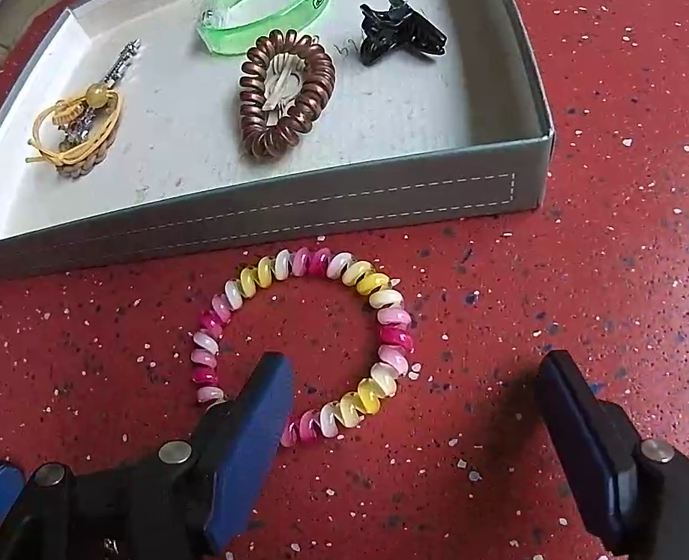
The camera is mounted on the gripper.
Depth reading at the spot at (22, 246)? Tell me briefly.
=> Somewhere near 16.2cm.
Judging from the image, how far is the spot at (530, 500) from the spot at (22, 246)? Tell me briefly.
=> Roughly 20.8cm.
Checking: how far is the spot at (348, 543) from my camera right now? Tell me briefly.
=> The camera is 11.7cm from the spot at (348, 543).
